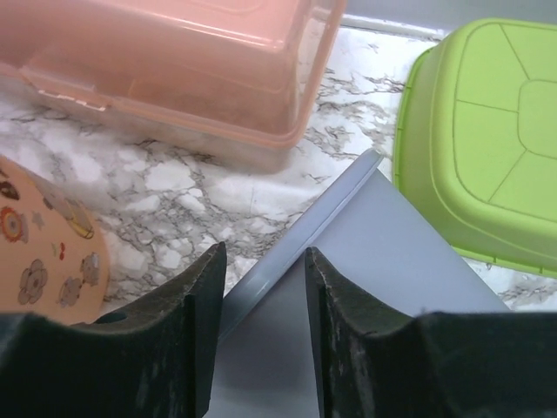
[request] What's the camera depth reading for point x=444, y=118, in centimeters?
[reply] About 34.0 cm
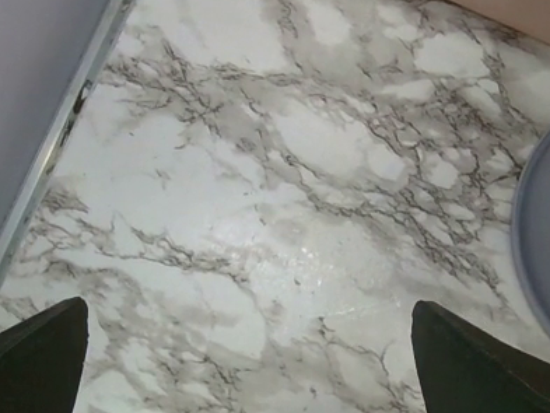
[request] What's the camera depth reading for point x=455, y=195, in centimeters?
[reply] About 42.4 cm
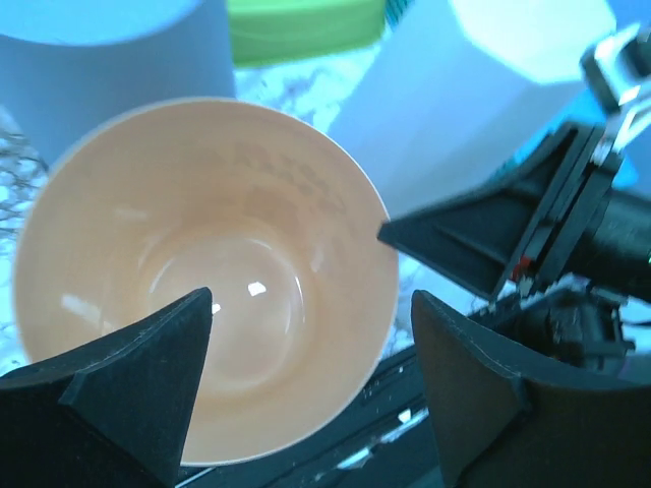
[request] What's the camera depth reading for point x=55, y=373, in centimeters?
[reply] About 7.2 cm
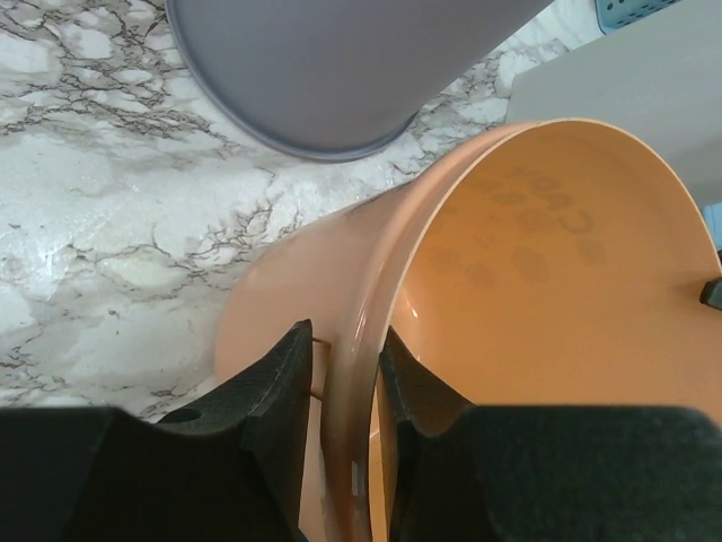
[request] What's the camera depth reading for point x=89, y=349, in centimeters?
[reply] About 30.7 cm
